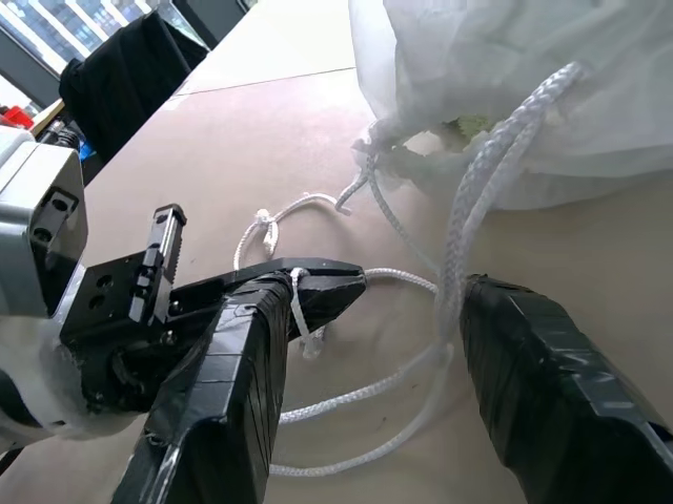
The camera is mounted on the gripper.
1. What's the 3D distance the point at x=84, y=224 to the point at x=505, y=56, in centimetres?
About 12.8 centimetres.
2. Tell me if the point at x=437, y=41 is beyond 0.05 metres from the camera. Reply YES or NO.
YES.
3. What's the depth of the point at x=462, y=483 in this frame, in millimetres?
About 100 millimetres.
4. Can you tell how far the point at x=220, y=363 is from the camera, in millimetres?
About 63 millimetres.
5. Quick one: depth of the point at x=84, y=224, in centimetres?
About 13.2 centimetres.
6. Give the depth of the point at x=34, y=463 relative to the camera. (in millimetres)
About 211 millimetres.
